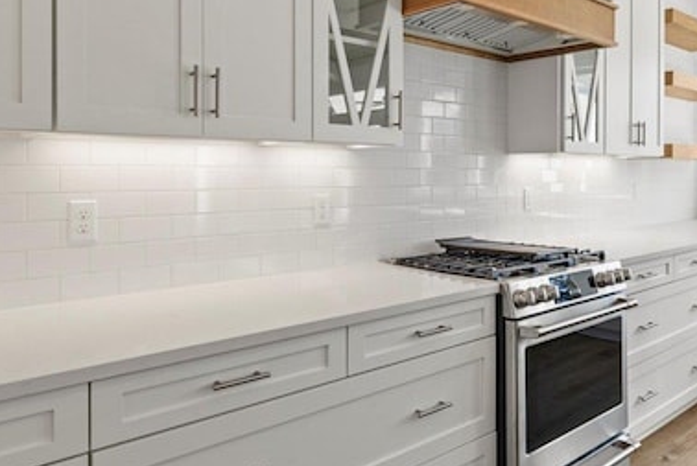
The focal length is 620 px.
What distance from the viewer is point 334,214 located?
2480 mm

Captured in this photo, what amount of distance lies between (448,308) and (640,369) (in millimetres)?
1423

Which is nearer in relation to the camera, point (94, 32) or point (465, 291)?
point (94, 32)

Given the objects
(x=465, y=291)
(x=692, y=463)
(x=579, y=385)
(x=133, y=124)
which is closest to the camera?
(x=133, y=124)

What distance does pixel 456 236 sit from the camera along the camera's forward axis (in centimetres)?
293

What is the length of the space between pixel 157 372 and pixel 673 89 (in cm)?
366

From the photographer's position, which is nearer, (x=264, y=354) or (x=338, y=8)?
(x=264, y=354)

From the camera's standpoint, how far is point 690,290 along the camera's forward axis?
125 inches

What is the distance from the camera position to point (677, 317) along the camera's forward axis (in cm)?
309

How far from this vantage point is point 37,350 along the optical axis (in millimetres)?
1416

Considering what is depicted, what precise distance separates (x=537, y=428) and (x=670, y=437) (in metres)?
1.32

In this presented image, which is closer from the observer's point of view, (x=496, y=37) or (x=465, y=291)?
(x=465, y=291)

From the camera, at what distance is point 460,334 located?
6.57ft

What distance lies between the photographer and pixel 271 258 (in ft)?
7.60

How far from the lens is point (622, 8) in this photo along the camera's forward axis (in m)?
3.17

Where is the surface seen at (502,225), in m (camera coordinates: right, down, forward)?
(0.80, -0.04, 3.13)

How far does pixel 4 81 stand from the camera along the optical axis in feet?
4.77

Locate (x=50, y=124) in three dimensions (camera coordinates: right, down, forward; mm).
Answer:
(-696, -261, 1519)

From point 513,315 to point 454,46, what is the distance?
134 cm

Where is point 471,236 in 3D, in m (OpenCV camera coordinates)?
(0.60, 0.02, 3.00)

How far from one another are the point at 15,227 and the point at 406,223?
149cm

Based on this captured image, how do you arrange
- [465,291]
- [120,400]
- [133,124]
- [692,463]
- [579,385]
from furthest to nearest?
[692,463] → [579,385] → [465,291] → [133,124] → [120,400]

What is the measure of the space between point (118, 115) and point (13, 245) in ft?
1.67
